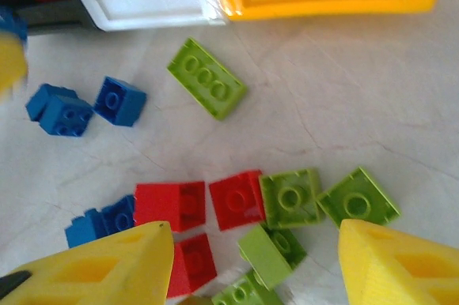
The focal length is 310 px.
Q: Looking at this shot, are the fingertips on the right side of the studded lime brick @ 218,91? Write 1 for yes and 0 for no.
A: 1
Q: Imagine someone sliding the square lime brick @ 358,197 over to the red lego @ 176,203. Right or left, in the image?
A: left
